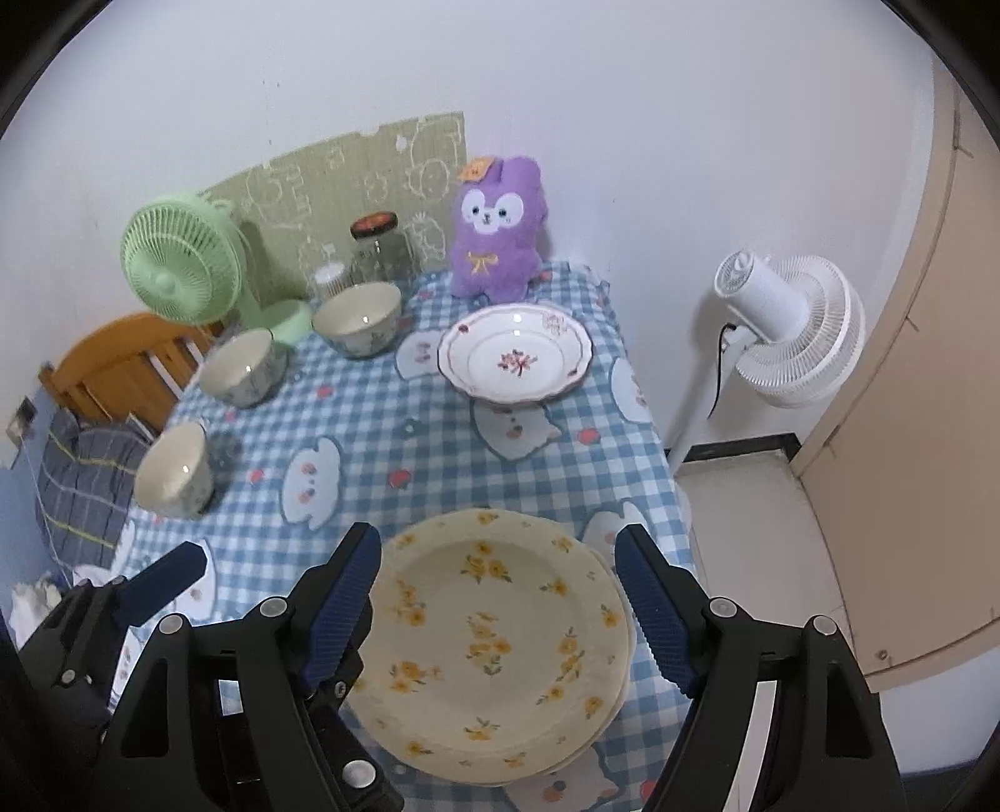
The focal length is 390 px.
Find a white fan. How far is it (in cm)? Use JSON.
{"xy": [797, 345], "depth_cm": 46.6}
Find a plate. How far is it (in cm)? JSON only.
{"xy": [505, 353], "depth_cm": 46.1}
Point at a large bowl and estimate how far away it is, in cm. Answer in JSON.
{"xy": [369, 328], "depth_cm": 42.4}
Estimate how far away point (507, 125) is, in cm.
42.9
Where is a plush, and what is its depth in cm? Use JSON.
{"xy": [501, 210], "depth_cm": 45.7}
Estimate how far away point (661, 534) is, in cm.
30.6
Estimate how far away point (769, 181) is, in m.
0.454
